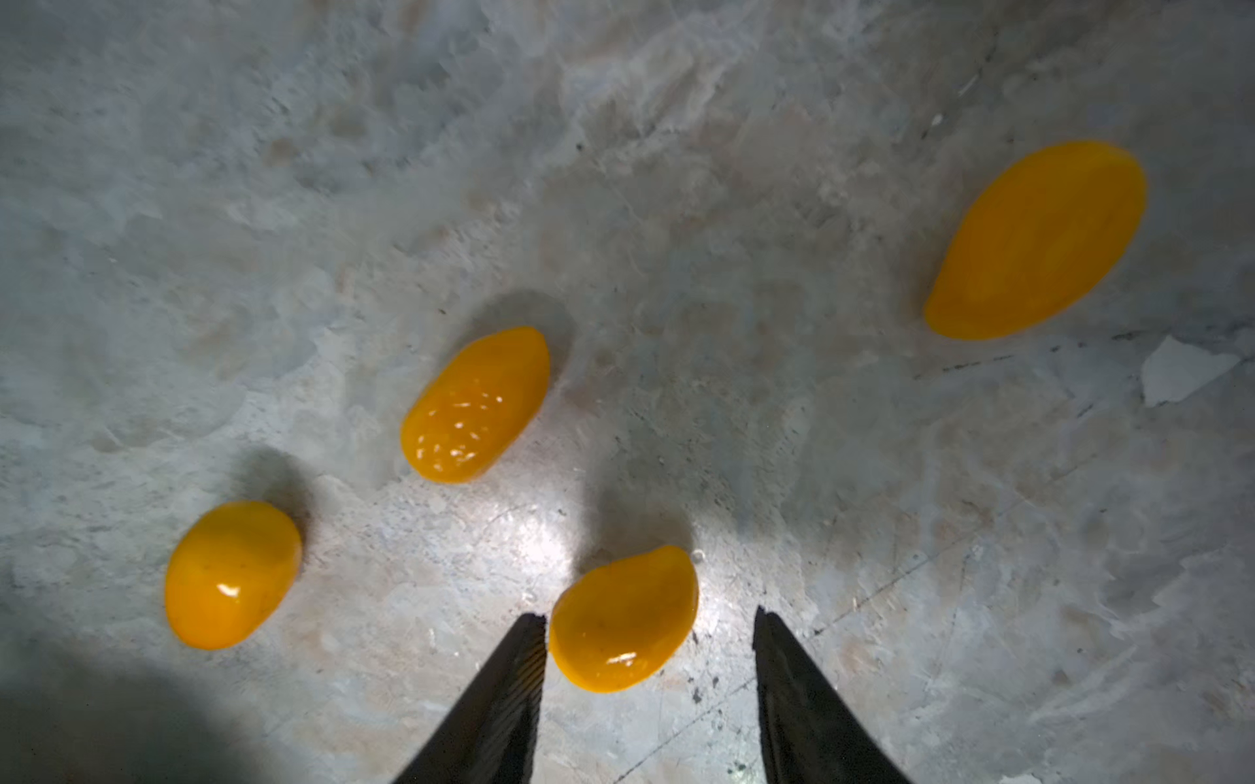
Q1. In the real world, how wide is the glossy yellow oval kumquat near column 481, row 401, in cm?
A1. 2.0cm.

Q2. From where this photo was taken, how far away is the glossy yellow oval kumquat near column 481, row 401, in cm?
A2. 9.1cm.

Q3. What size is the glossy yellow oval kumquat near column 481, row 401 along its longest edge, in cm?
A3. 3.8cm.

